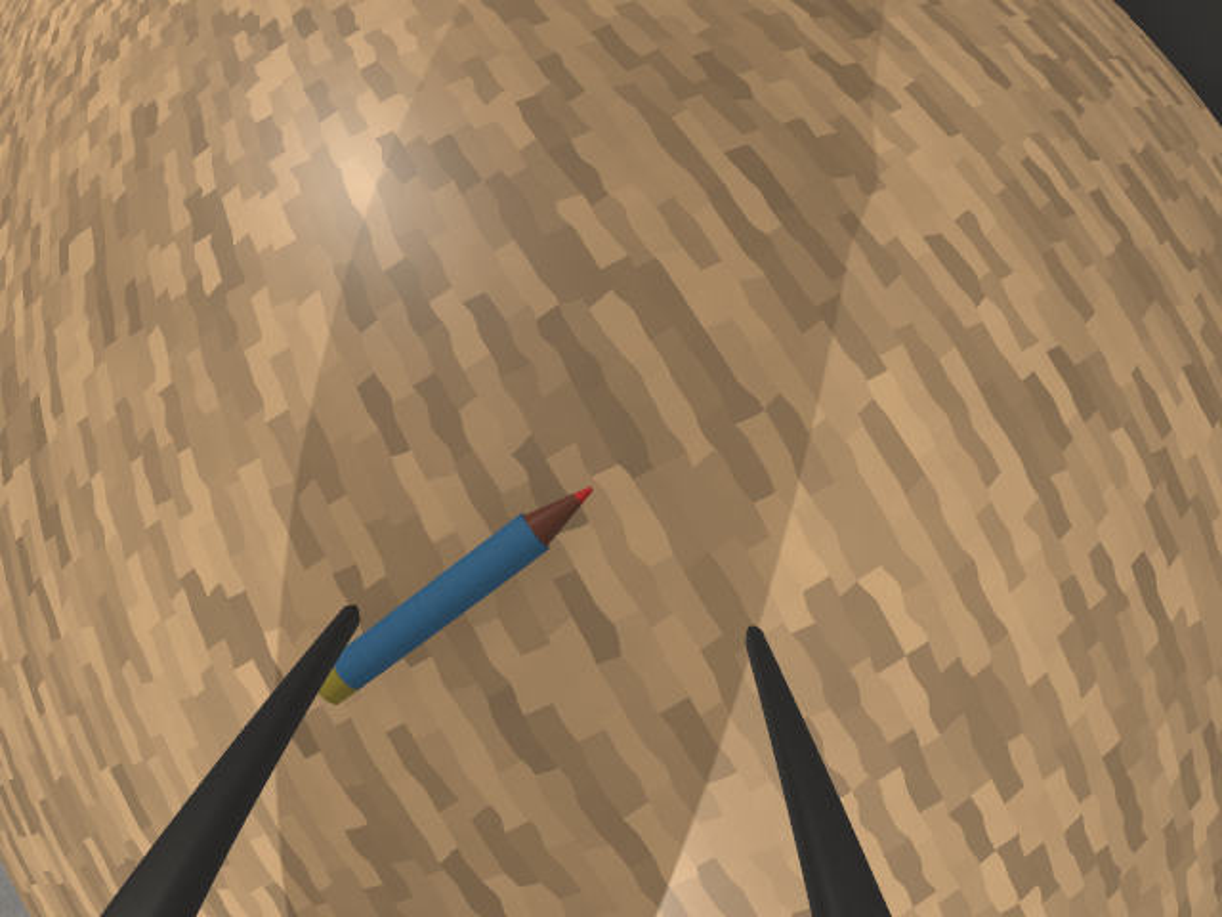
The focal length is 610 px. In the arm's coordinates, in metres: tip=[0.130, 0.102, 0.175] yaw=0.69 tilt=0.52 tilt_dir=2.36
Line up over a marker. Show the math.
Marker: pixel (449, 597)
Going straight down, the gripper lands at: (591, 596)
Offset right in the picture ~ -0.047 m
Offset up in the picture ~ -0.002 m
Picture right, in the arm's axes = (cos(yaw), sin(yaw)) = (cos(0.69), sin(0.69)) = (0.771, 0.637)
Picture up, in the arm's axes = (-sin(yaw), cos(yaw)) = (-0.637, 0.771)
Move = offset right * picture right + offset up * picture up = -0.047 * (0.771, 0.637) + (-0.002) * (-0.637, 0.771) = (-0.035, -0.031) m
Target = tip + move = (0.130, 0.102) + (-0.035, -0.031) = (0.095, 0.071) m
Length of the move = sqrt((-0.035)**2 + (-0.031)**2) = 0.047 m
Already lined up (within 0.02 m)? 0.047 >= 0.02, so no
